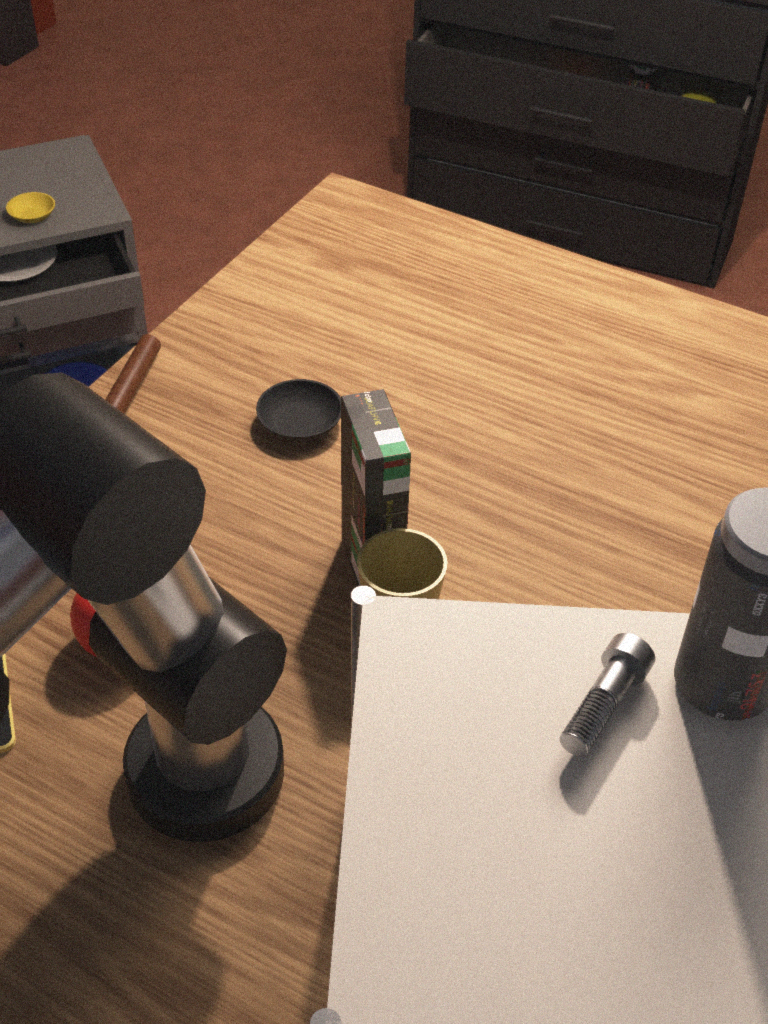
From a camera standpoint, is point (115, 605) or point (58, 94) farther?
point (58, 94)

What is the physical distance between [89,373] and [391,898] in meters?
1.821

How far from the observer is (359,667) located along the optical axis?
0.845 meters

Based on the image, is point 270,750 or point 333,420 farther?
point 333,420

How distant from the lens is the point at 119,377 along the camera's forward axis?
1.393 metres

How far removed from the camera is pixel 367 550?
112.7cm

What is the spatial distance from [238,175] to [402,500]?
7.088 feet

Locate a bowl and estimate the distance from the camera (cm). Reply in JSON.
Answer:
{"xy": [299, 409], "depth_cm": 139.2}

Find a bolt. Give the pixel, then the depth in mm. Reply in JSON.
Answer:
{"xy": [608, 690], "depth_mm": 806}

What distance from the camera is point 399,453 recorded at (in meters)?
1.084

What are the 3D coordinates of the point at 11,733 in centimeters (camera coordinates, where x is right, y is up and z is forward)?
(-31.4, -18.7, 109.5)

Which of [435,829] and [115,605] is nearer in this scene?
[435,829]

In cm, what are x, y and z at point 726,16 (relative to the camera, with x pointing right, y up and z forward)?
(63.6, 92.0, 241.0)

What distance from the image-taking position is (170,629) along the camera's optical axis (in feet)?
2.828

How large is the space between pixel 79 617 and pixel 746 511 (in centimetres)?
61.0

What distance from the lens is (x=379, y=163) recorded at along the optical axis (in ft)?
10.332

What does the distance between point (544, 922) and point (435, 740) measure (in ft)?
0.436

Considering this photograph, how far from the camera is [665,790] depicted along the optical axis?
2.578 feet

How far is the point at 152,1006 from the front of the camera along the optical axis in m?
0.944
